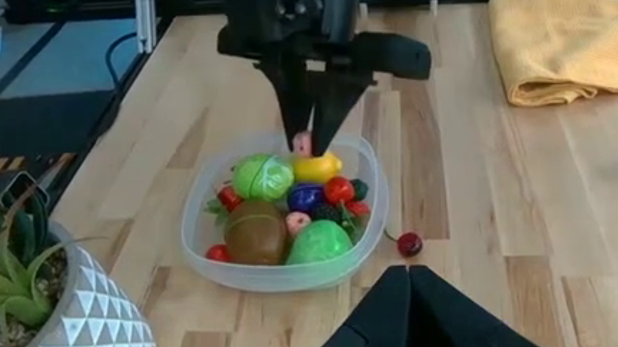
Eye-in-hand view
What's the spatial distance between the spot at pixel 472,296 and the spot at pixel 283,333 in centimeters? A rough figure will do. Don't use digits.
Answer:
Fifteen centimetres.
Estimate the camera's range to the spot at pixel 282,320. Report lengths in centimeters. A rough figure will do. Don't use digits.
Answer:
Thirty-seven centimetres.
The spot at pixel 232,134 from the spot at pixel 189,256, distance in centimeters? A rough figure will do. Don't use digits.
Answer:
Twenty centimetres.
